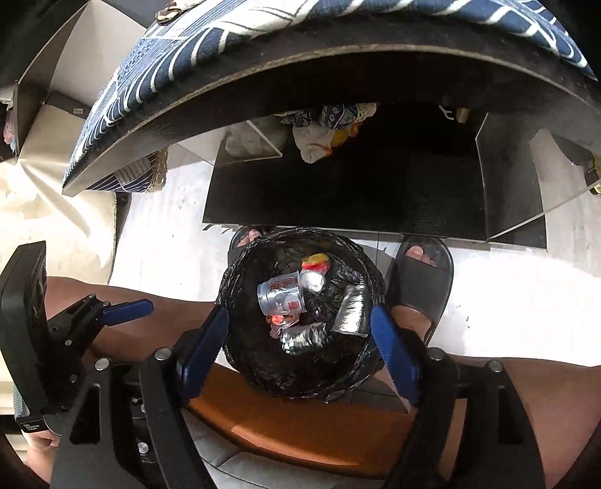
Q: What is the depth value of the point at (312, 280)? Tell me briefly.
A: The point at (312, 280) appears at a camera distance of 0.415 m.
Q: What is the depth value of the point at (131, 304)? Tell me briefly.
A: The point at (131, 304) appears at a camera distance of 0.174 m.
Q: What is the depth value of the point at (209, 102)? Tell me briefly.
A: The point at (209, 102) appears at a camera distance of 0.071 m.
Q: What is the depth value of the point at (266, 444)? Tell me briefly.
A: The point at (266, 444) appears at a camera distance of 0.177 m.
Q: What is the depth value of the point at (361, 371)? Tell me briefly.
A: The point at (361, 371) appears at a camera distance of 0.251 m.
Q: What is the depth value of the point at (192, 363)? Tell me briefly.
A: The point at (192, 363) appears at a camera distance of 0.073 m.
